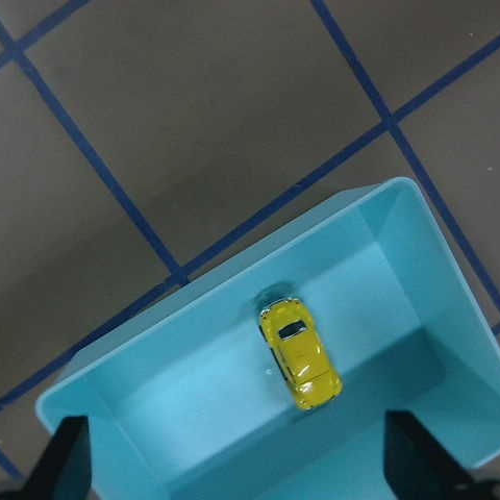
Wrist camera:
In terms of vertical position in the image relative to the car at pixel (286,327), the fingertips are further down.
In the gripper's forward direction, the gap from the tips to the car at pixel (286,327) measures 10.3 in.
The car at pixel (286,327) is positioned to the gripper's right.
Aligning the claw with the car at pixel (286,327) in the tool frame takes 2.6 in to the right and 1.6 in down.
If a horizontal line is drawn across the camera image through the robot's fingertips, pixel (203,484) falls below it.
